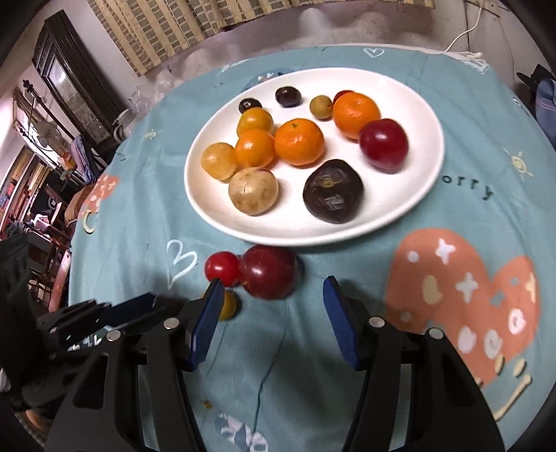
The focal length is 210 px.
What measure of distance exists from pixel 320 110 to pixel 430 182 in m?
0.138

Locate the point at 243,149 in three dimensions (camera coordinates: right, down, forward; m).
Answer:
(-0.028, -0.069, 0.179)

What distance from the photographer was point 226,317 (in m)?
0.139

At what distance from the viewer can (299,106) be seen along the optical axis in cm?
23.3

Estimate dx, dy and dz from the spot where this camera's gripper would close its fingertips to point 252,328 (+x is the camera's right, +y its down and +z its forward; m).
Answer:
(-0.017, 0.035, 0.009)

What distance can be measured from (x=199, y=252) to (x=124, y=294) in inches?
4.75

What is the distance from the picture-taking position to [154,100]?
84.7 cm

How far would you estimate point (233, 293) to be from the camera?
6.03 inches

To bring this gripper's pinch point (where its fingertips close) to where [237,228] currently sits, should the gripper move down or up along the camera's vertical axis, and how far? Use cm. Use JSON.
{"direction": "up", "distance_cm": 3.5}

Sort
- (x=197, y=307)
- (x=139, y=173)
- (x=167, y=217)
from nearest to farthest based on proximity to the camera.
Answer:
(x=197, y=307) → (x=167, y=217) → (x=139, y=173)

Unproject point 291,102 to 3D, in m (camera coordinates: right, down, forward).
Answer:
(0.020, -0.153, 0.229)

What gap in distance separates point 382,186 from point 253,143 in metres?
0.114

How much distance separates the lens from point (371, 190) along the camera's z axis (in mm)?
152

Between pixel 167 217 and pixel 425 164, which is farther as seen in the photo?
pixel 167 217

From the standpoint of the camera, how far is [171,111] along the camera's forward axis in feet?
1.290

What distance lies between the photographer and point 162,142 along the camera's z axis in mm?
324

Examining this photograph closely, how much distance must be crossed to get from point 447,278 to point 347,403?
10.4 centimetres

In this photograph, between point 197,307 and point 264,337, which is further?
point 264,337

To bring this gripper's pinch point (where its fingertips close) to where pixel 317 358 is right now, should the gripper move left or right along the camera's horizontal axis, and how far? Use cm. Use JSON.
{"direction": "right", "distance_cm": 2.6}

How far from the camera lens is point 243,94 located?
24.7 centimetres

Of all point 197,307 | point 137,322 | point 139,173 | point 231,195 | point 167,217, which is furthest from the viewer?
point 139,173

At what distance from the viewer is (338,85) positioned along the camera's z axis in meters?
0.218

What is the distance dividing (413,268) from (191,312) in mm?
134

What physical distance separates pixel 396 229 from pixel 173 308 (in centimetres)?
17.5

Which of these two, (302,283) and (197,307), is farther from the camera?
(302,283)

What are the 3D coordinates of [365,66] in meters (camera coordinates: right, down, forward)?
(0.146, -0.261, 0.250)

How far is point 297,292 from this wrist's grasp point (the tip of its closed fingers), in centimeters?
2.0
